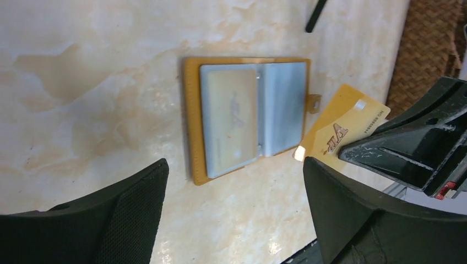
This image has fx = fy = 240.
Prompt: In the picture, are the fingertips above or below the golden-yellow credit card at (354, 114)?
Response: below

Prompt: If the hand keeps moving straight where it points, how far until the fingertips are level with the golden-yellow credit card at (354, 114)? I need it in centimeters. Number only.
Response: 7.3

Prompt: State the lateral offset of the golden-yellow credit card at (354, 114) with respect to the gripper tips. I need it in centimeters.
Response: right: 10.8

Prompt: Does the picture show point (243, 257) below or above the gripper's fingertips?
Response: below

